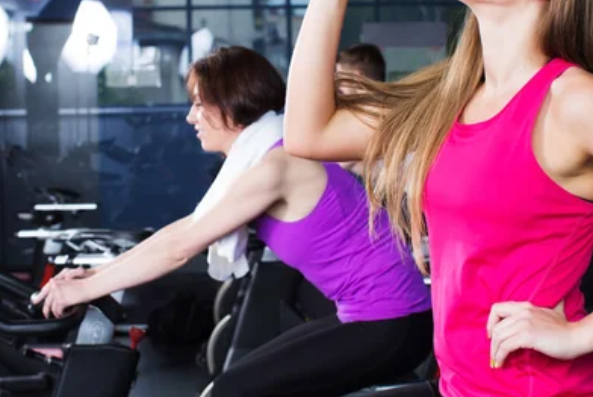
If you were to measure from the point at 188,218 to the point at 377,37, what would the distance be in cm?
569

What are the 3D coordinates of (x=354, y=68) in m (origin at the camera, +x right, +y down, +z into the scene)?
(0.22, -0.49, 4.15)

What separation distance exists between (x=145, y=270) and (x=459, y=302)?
3.92 ft

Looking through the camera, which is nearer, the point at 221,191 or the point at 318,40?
the point at 318,40

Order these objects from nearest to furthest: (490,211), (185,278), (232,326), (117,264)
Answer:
(490,211)
(117,264)
(232,326)
(185,278)

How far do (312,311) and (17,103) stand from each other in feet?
14.1

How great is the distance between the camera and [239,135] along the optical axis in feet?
8.88

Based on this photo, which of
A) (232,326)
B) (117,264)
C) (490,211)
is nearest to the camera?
(490,211)

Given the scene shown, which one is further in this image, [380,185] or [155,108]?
[155,108]

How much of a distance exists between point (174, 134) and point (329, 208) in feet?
19.1

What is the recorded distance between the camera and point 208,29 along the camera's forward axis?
817 centimetres

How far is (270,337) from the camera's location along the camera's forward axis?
13.3 ft

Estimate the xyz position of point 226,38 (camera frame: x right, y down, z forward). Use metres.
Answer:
(-0.52, -1.18, 8.16)

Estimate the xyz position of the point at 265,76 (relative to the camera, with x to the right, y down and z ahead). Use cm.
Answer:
(-8, -31, 282)

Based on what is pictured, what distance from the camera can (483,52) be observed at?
157 cm

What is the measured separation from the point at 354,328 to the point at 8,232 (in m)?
6.29

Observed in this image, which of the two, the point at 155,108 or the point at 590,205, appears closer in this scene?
the point at 590,205

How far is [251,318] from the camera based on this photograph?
13.5 ft

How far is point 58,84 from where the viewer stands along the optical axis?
8.23 meters

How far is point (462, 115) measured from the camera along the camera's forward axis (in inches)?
62.0

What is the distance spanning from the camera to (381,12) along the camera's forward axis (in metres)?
8.02

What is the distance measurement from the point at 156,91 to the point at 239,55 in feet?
18.1

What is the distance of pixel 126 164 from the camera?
8.25 meters
